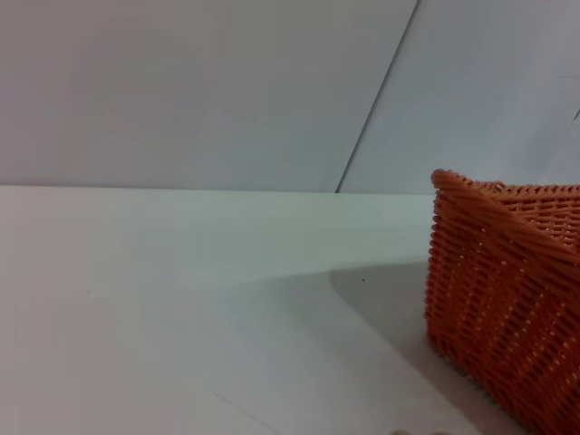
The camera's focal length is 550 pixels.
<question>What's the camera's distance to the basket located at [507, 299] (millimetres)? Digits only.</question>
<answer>280</answer>
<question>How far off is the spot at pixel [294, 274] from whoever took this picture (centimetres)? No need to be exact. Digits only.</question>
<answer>37</answer>
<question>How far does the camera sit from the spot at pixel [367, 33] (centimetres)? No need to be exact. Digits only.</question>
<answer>43</answer>
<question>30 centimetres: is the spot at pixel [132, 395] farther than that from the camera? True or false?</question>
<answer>false</answer>
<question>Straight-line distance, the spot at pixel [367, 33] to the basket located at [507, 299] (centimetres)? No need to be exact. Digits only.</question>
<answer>24</answer>
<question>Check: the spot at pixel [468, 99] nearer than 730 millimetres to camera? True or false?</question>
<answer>true</answer>
